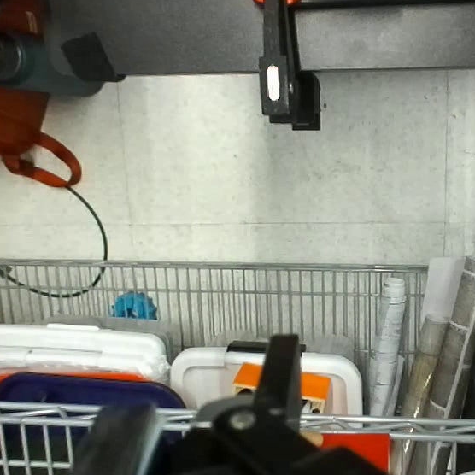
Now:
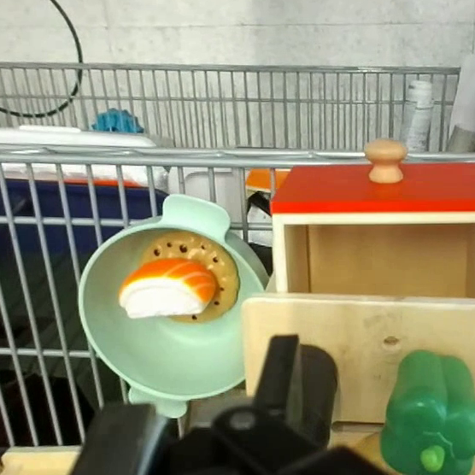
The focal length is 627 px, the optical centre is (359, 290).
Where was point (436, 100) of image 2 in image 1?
[409, 294]
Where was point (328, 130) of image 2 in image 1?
[315, 318]
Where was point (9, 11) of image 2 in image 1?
[49, 212]
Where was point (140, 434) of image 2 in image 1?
on the gripper
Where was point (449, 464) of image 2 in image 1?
out of view
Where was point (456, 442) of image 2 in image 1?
out of view
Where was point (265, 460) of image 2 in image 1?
on the gripper
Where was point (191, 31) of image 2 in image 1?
[202, 228]
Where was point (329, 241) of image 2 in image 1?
out of view
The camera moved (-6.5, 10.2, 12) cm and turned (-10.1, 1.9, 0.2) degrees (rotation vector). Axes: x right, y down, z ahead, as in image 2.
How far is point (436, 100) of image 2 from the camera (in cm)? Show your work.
Same point in image 1: (409, 294)
Lens distortion: small
Without the rotation = (409, 294) rotated by (10.1, -1.9, -0.2) degrees = (388, 182)
Parallax in y = 182 - 100 = 82 px
Pixels from centre = 182 - 290 = -108 px
Depth = (focal length * move down - pixels from centre * move ahead) / parallax = (627 * 10.2 - (-108) * 12) / 82 = (6395.4 - (-1296)) / 82 = 7691.4 / 82 = 93.8 cm
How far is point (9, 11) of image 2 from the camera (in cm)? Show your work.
Same point in image 1: (49, 212)
Lens distortion: small
Without the rotation = (49, 212) rotated by (10.1, -1.9, -0.2) degrees = (9, 95)
Parallax in y = 95 - 11 = 84 px
Pixels from centre = 95 - 290 = -195 px
Depth = (focal length * move down - pixels from centre * move ahead) / parallax = (627 * 10.2 - (-195) * 12) / 84 = (6395.4 - (-2340)) / 84 = 8735.4 / 84 = 104.0 cm
